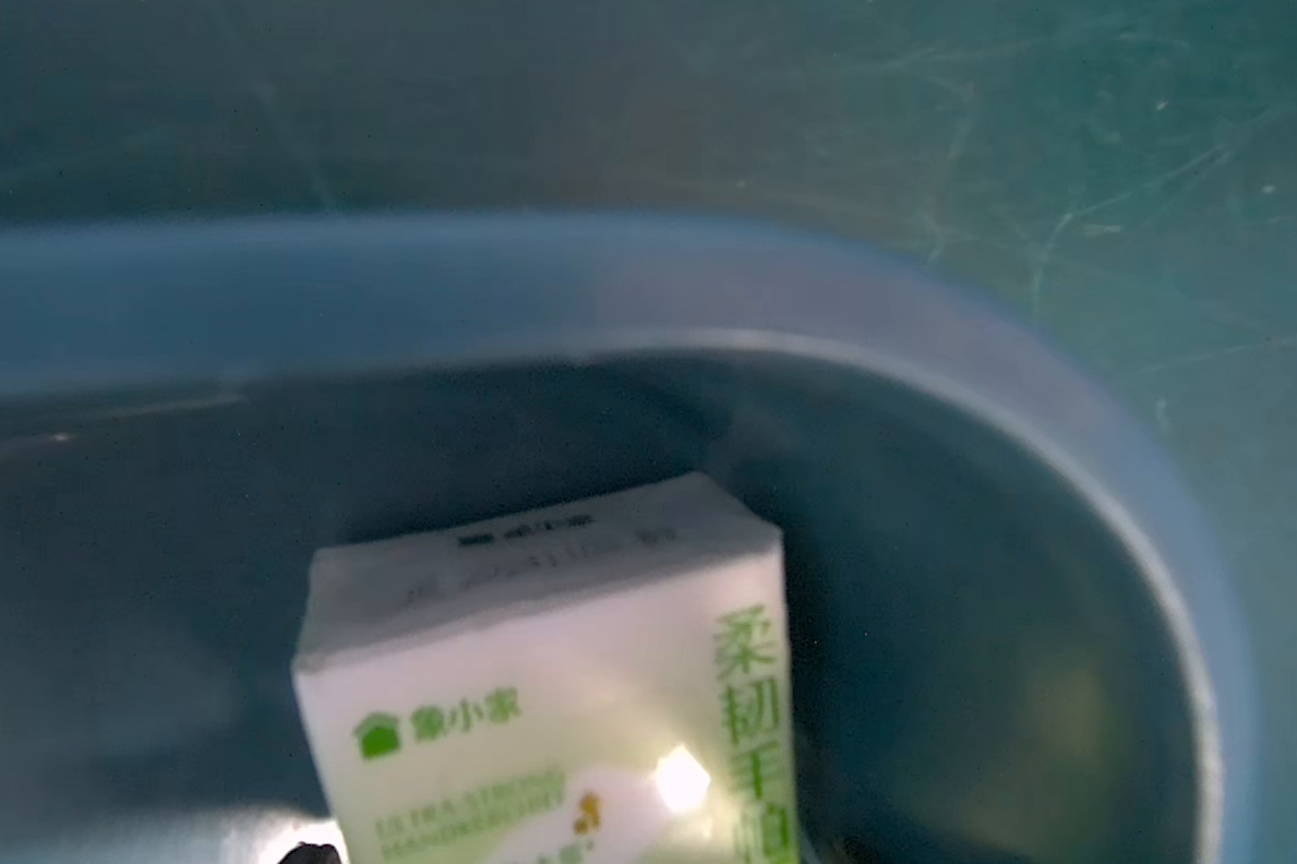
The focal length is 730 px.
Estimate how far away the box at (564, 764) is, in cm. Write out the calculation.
True size ≈ 5.4 cm
Opposite edges: (321, 778), (791, 752)
Size in pixels = √((791 − 321)² + (778 − 752)²) = 471 px
Distance = focal length × true size / size in pixels = 730 × 5.4 / 471 = 8.4 cm
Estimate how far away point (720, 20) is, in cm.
9.6
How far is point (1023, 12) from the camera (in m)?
0.107
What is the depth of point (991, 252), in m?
0.115
